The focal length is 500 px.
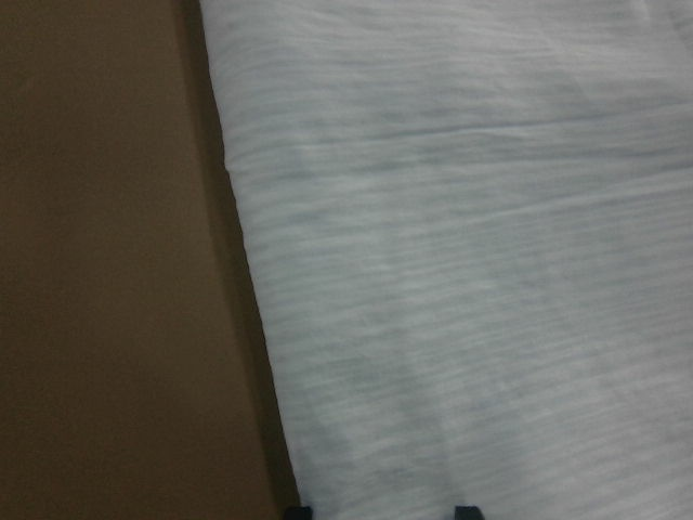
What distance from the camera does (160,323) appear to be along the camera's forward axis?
15.5 centimetres

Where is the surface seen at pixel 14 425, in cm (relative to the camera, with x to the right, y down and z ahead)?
(-9.6, 4.7, 14.5)

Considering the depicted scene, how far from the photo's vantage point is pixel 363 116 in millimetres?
162

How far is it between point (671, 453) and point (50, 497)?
0.20 m

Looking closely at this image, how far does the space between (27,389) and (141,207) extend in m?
0.06

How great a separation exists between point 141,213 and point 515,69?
13.7 centimetres

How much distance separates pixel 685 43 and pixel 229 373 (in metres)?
0.21

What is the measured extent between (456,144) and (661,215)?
0.267 feet

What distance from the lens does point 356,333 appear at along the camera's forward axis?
0.15 m

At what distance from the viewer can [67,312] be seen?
151 millimetres

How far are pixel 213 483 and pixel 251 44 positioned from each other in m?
0.14

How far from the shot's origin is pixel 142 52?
0.17m

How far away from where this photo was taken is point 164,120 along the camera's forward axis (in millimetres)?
165

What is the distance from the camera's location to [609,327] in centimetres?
17.2

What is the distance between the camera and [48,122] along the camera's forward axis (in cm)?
15.9

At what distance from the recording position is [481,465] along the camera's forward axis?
15.8cm

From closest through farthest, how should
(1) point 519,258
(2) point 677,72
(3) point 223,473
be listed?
1. (3) point 223,473
2. (1) point 519,258
3. (2) point 677,72

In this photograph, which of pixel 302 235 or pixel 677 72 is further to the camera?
pixel 677 72

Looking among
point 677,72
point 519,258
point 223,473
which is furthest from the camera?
point 677,72

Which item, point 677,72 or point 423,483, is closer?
point 423,483

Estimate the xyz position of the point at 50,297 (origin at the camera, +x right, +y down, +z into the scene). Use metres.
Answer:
(-0.089, 0.010, 0.151)

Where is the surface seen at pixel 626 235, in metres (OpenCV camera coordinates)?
(0.099, -0.010, 0.179)

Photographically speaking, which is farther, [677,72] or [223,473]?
[677,72]
